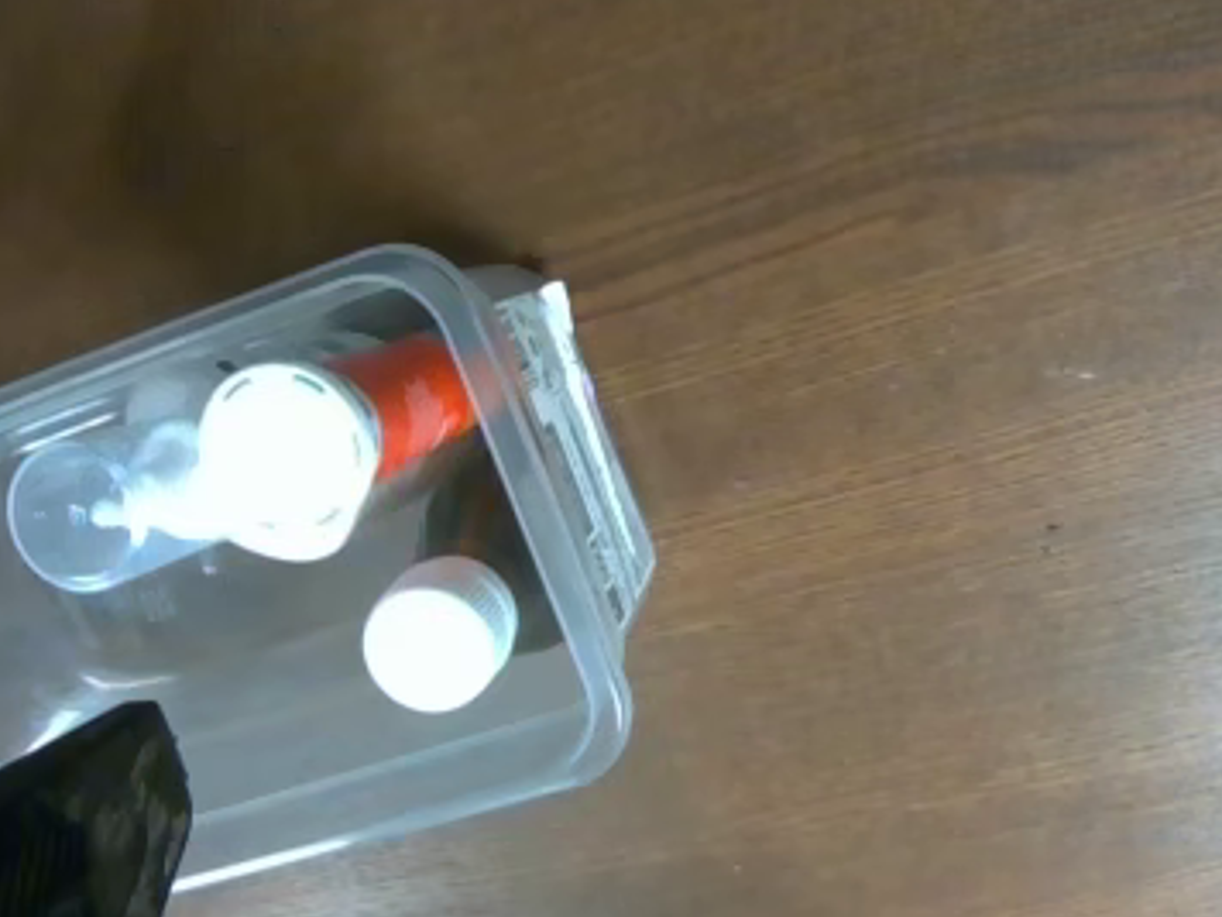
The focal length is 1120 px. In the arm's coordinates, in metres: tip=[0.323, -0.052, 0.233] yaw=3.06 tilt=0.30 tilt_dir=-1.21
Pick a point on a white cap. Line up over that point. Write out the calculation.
White cap: pixel (441, 630)
Where the gripper would land: (839, 349)
Error right in the image ≈ -0.080 m
Error up in the image ≈ -0.047 m
Image right, in the arm's axes = (cos(yaw), sin(yaw)) = (cos(3.06), sin(3.06)) = (-0.997, 0.082)
Image up, in the arm's axes = (-sin(yaw), cos(yaw)) = (-0.082, -0.997)
Move = error right × image right + error up × image up = -0.080 × (-0.997, 0.082) + (-0.047) × (-0.082, -0.997) = (0.084, 0.040) m
Goal = tip + move = (0.323, -0.052) + (0.084, 0.040) = (0.407, -0.012) m
Distance to move = √(0.084² + 0.040²) = 0.093 m
Lined up already (within 0.02 m)? 0.093 ≥ 0.02, so no
